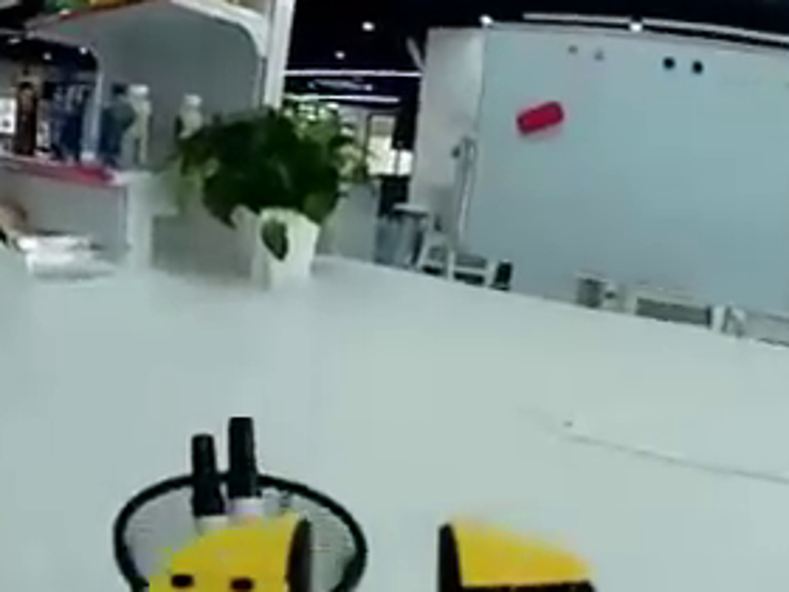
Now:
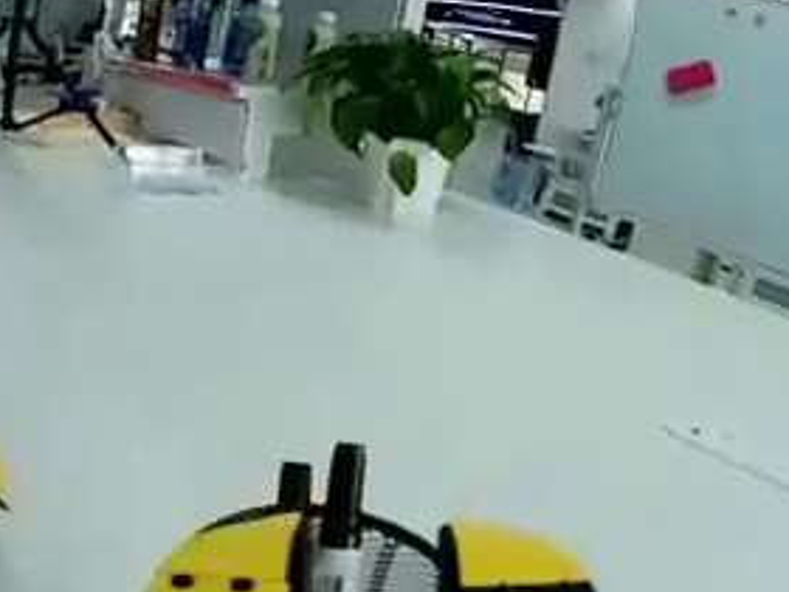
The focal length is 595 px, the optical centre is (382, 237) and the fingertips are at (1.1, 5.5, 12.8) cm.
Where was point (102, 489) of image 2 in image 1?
[39, 528]
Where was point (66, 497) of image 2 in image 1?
[9, 539]
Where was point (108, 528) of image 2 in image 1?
[48, 564]
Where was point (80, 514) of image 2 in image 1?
[23, 553]
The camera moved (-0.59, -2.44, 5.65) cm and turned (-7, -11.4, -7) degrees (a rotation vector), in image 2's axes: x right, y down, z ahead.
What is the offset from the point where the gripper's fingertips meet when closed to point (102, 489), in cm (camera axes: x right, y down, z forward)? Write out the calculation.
In image 1: (39, 528)
Lens distortion: too large to triangulate
Estimated depth: about 27.1 cm
Right of the camera: about -14.9 cm
Down from the camera: about 13.4 cm
From the fingertips = (right, down, depth) - fingertips = (-14.9, 13.4, 27.1) - (1.1, 5.5, 12.8) = (-16.0, 7.9, 14.3) cm
If I closed now, would that point be between the fingertips? no
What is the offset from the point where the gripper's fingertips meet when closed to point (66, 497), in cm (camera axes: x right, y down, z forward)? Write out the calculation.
In image 1: (9, 539)
Lens distortion: too large to triangulate
Estimated depth: about 25.6 cm
Right of the camera: about -16.5 cm
Down from the camera: about 13.5 cm
From the fingertips = (right, down, depth) - fingertips = (-16.5, 13.5, 25.6) - (1.1, 5.5, 12.8) = (-17.6, 8.0, 12.8) cm
If I closed now, would that point be between the fingertips? no
